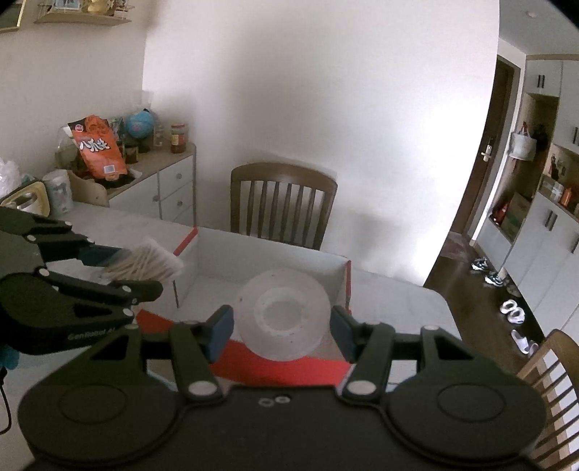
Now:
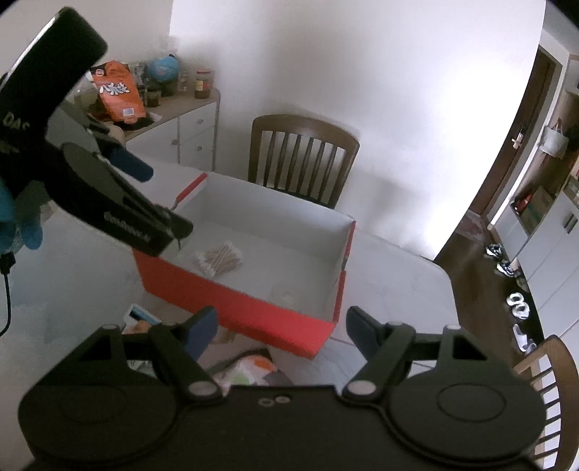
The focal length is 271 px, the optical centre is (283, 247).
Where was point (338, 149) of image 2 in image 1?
[317, 191]
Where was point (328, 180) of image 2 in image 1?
[311, 223]
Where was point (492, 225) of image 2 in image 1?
[474, 240]
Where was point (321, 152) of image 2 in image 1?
[300, 197]
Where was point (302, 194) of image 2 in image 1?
[287, 239]
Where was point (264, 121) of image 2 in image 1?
[242, 171]
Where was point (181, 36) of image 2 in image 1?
[155, 91]
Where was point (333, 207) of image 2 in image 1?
[319, 248]
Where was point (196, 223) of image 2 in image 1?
[191, 279]
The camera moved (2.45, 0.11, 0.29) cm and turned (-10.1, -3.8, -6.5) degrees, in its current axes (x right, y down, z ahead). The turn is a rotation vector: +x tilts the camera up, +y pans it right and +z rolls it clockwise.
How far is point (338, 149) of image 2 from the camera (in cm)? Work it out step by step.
Match in image 1: (317, 191)
Lens distortion: too large to triangulate
Depth by eye ≈ 108.8 cm
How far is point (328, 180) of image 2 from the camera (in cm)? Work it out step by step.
Match in image 1: (311, 223)
Lens distortion: small
With the camera's turn undone = (311, 223) rotated by (10.1, 3.8, 6.5) degrees = (336, 178)
Parallax in x = 336 − 328 = 8 px, too small to triangulate
Depth by eye ≈ 118.2 cm
